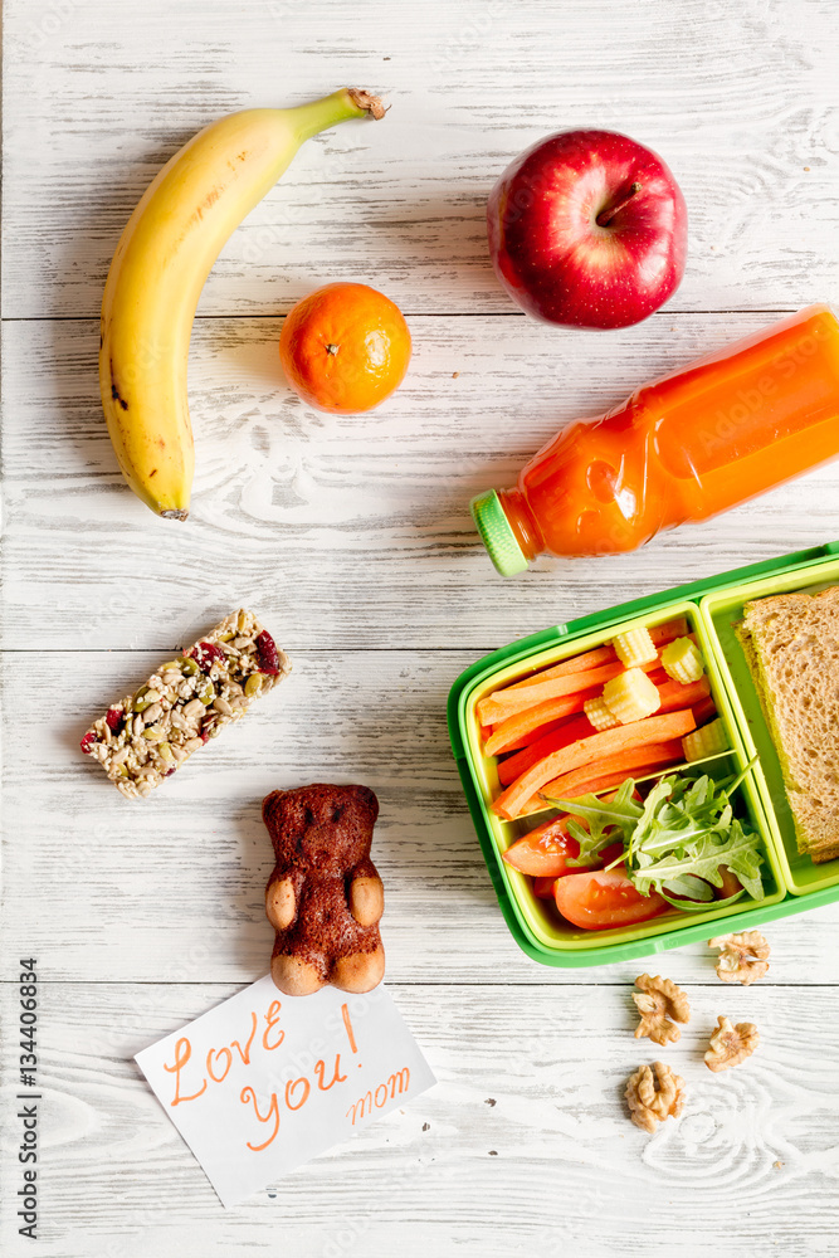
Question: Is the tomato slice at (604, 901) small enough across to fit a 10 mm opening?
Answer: no

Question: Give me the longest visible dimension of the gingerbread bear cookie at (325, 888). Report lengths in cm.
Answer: 8.0 cm

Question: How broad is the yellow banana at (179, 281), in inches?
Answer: 1.5 in

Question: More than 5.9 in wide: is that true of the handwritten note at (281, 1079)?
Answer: no

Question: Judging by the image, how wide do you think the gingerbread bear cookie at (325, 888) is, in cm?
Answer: 4.7 cm

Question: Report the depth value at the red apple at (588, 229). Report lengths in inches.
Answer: 16.7 in

